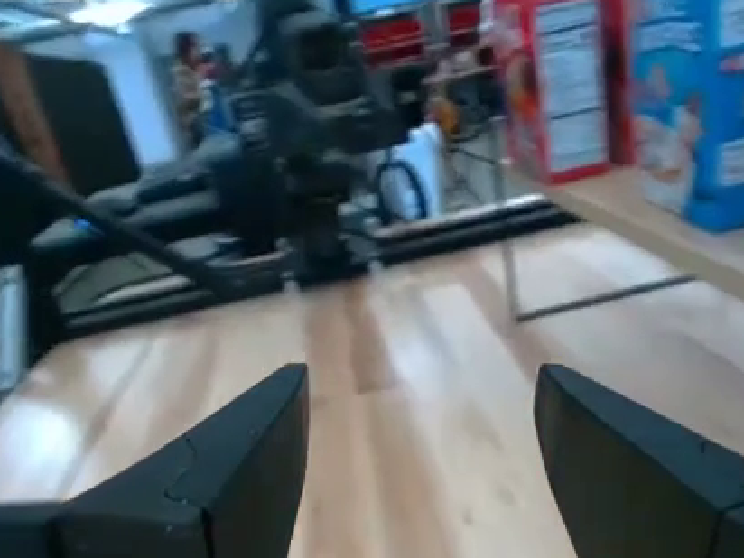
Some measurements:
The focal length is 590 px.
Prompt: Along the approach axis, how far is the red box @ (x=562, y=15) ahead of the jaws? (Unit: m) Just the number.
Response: 0.278

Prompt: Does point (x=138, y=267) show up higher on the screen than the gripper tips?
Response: yes

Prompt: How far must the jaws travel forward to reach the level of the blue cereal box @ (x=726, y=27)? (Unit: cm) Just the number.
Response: 14.1

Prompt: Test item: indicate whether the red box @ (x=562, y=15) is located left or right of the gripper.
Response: right

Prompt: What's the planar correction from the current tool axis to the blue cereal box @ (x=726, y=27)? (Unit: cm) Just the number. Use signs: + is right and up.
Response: (+12.3, +7.2)

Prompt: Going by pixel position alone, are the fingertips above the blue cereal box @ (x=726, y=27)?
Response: no

